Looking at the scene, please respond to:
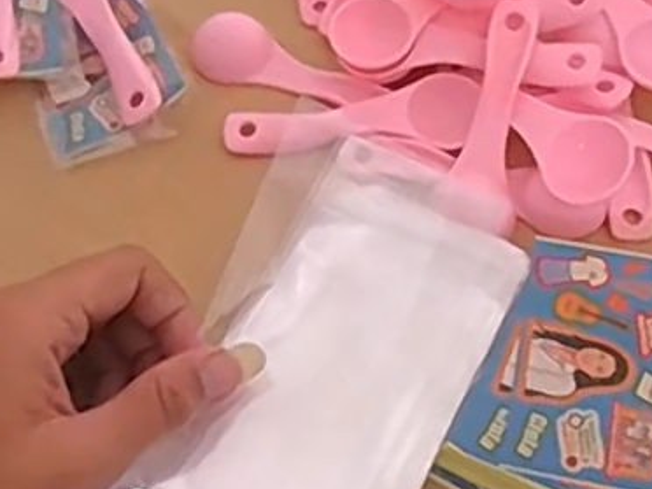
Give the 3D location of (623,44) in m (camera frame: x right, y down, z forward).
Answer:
(0.126, -0.085, 0.414)

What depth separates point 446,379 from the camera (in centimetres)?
34.8

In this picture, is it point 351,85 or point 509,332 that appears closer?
point 509,332

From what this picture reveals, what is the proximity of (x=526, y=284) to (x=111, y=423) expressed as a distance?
0.510ft

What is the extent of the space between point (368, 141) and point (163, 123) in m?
0.09

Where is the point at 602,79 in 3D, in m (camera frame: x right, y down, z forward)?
(0.116, -0.069, 0.410)

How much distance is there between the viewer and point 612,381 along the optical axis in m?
0.35

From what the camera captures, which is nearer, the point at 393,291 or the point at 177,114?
the point at 393,291

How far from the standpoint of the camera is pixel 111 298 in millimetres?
337

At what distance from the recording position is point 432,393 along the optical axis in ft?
1.13

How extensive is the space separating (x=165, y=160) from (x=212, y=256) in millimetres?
47

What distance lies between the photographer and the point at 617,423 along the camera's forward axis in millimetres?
340

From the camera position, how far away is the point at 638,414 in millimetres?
340

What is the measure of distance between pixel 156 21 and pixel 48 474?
22.9 cm

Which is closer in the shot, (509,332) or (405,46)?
(509,332)

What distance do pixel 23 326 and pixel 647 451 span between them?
0.687ft

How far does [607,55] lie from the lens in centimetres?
41.3

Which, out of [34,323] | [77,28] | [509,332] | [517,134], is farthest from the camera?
[77,28]

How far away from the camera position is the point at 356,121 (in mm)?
425

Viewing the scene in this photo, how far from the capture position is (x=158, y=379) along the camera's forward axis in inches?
13.07

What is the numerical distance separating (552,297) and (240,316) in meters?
0.12

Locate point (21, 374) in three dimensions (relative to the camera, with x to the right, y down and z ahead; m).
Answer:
(-0.093, 0.040, 0.311)

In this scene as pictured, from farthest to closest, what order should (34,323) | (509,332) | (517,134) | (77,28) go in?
(77,28) > (517,134) > (509,332) > (34,323)
